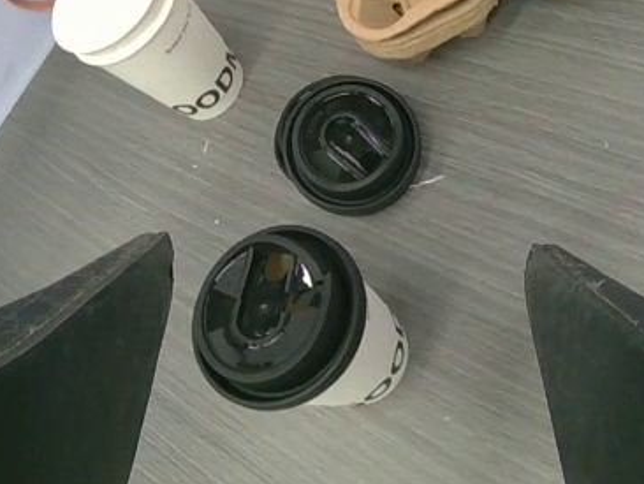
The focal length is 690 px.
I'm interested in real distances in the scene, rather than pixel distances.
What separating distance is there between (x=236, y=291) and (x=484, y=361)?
152 mm

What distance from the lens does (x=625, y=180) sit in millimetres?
388

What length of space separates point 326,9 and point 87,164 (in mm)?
241

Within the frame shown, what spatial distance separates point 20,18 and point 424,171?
495 millimetres

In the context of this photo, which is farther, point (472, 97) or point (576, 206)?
point (472, 97)

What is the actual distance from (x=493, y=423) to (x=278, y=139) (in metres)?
0.239

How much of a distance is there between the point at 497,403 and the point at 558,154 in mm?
153

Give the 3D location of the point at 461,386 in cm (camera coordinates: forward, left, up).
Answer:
(39.5, -8.0, -8.1)

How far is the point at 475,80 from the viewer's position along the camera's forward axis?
17.79 inches

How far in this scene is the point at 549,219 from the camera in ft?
1.316

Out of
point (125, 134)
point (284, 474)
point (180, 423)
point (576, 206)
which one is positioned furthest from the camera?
point (125, 134)

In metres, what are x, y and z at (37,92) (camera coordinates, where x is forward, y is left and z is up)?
(0.654, 0.269, 0.142)

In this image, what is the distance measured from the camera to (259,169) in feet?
1.667

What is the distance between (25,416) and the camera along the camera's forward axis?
0.296ft

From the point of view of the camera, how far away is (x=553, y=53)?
0.433 m

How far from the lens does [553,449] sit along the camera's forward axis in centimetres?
36.4

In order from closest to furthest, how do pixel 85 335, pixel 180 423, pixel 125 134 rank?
pixel 85 335, pixel 180 423, pixel 125 134

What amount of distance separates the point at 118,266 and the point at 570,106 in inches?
14.16

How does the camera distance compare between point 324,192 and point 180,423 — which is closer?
point 324,192

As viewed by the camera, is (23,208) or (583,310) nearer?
(583,310)

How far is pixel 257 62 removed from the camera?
543 millimetres

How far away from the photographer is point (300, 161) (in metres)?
0.433

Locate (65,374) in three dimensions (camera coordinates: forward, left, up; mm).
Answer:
(101, 36, -18)
